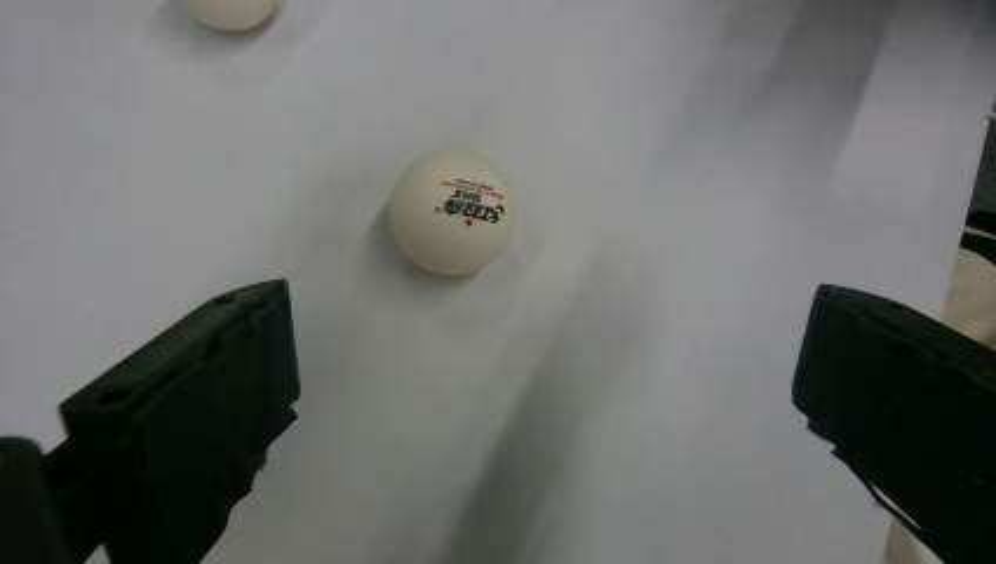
grip width for the ping-pong ball at (452,212) - 38 millimeters
the ping-pong ball at (452,212) distance from lens - 146 millimeters
